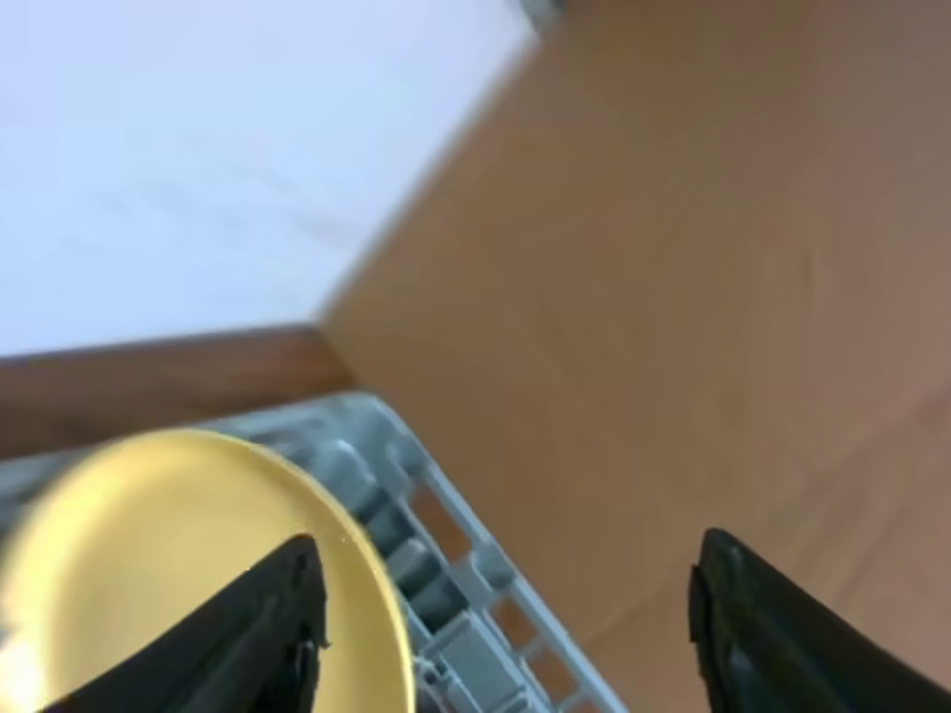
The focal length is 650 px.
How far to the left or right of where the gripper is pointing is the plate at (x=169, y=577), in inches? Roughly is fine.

Just about 6 inches to the left.

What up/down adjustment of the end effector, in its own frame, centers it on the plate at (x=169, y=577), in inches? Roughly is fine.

Go 5 inches down.

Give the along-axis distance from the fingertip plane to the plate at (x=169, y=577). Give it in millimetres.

139 millimetres.

